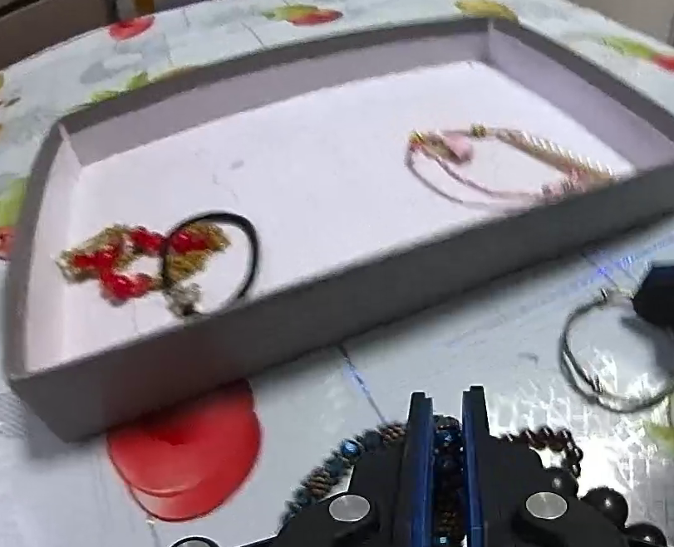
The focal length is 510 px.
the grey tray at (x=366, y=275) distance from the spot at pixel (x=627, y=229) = 5.1 in
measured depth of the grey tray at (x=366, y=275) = 6.0 in
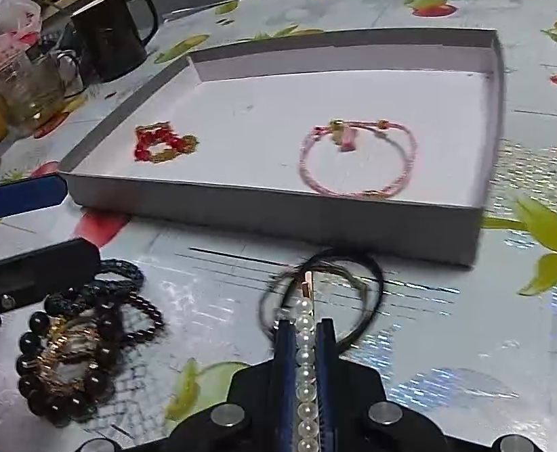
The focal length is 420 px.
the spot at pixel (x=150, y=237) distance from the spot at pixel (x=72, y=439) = 5.1 in
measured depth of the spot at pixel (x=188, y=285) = 8.4 in
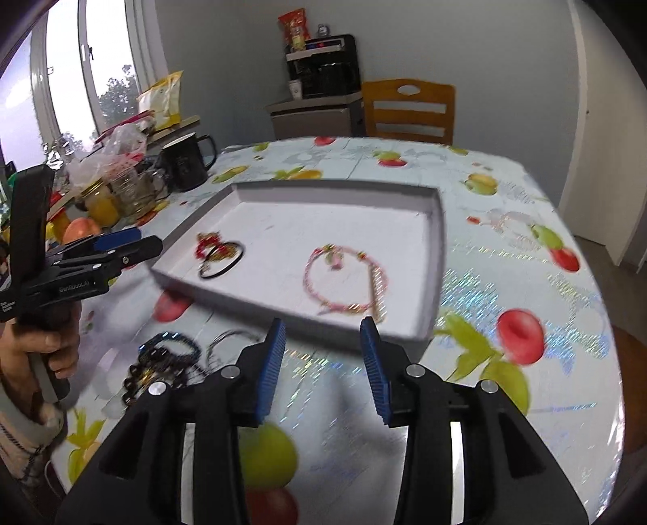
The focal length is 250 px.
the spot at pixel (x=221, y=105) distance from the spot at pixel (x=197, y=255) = 49.7 in
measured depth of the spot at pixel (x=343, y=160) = 17.4 in
